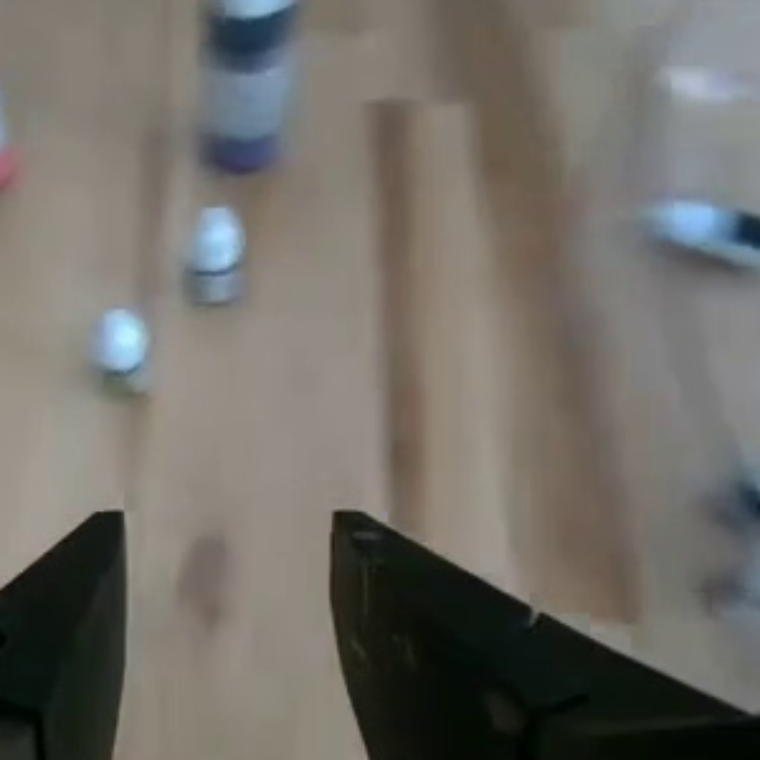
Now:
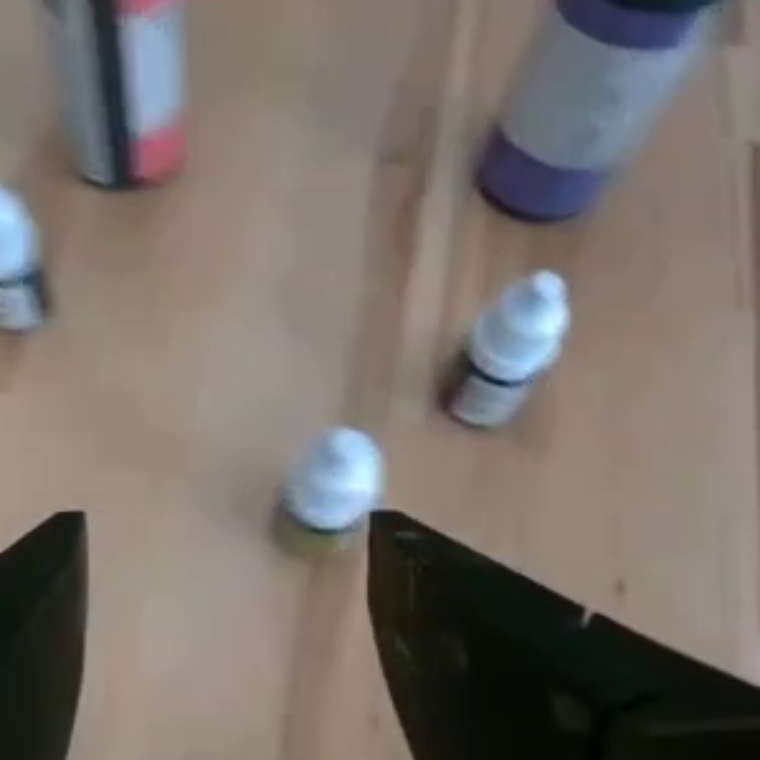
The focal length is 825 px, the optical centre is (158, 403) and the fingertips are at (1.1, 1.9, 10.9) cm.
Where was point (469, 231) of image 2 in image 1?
[201, 185]
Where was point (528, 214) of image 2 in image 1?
[238, 167]
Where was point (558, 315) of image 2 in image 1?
[227, 230]
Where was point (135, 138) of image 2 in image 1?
out of view
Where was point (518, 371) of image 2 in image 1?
[217, 264]
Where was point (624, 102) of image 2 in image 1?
[257, 100]
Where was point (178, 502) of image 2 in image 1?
[40, 384]
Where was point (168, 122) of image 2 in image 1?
out of view
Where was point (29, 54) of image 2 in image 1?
out of view
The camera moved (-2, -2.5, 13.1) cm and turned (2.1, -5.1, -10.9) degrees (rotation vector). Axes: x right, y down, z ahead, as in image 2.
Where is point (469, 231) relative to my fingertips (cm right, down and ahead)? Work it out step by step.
Same point in image 1: (201, 185)
Lens distortion: small
Without the rotation = (201, 185) rotated by (-2.1, 5.1, 10.9) degrees = (312, 234)
Disparity in x = 312 - 469 = -157 px
Pixels from centre = 312 - 158 = 154 px
Depth = (focal length * move right - pixels from centre * move ahead) / disparity = (825 * (-2) - 154 * 13.1) / (-157) = (-1650 - 2017.4) / (-157) = -3667.4 / (-157) = 23.4 cm
Right of the camera = (x - centre x) * depth / focal length = (469 - 158) * 23.4 / 825 = 8.8 cm
Down from the camera = (y - centre y) * depth / focal length = (231 - 403) * 23.4 / 825 = -4.9 cm
Offset = (right, down, depth) - fingertips = (8.8, -4.9, 23.4) - (1.1, 1.9, 10.9) = (7.7, -6.8, 12.5) cm
Would the fingertips close on that exact spot? no
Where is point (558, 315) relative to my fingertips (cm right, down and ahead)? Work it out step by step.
Same point in image 1: (227, 230)
Lens distortion: small
Without the rotation = (227, 230) rotated by (-2.1, 5.1, 10.9) degrees = (330, 282)
Disparity in x = 330 - 558 = -228 px
Pixels from centre = 330 - 158 = 172 px
Depth = (focal length * move right - pixels from centre * move ahead) / disparity = (825 * (-2) - 172 * 13.1) / (-228) = (-1650 - 2253.2) / (-228) = -3903.2 / (-228) = 17.1 cm
Right of the camera = (x - centre x) * depth / focal length = (558 - 158) * 17.1 / 825 = 8.3 cm
Down from the camera = (y - centre y) * depth / focal length = (315 - 403) * 17.1 / 825 = -1.8 cm
Offset = (right, down, depth) - fingertips = (8.3, -1.8, 17.1) - (1.1, 1.9, 10.9) = (7.2, -3.7, 6.2) cm
Would the fingertips close on that exact spot? no
